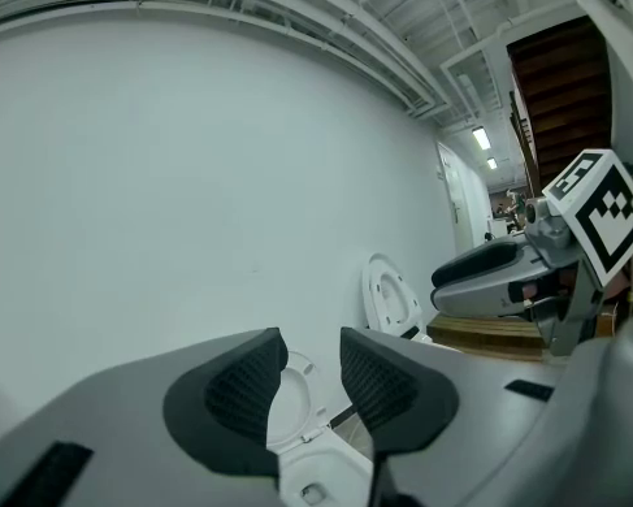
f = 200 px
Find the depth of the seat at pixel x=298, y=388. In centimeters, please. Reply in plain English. From the viewpoint of this photo, the seat at pixel x=298, y=388 is 64.0 centimeters away.
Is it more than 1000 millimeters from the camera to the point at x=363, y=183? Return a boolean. true
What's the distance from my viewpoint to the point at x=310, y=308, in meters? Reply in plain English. The point at x=310, y=308 sits 0.972 meters from the camera.
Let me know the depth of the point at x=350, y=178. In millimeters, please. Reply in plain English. The point at x=350, y=178 sits 1219 millimeters from the camera.
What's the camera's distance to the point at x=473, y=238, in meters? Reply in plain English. In camera coordinates, the point at x=473, y=238 has a depth of 3.238 meters.
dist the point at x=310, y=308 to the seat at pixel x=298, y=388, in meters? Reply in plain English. The point at x=310, y=308 and the seat at pixel x=298, y=388 sit about 0.391 meters from each other.
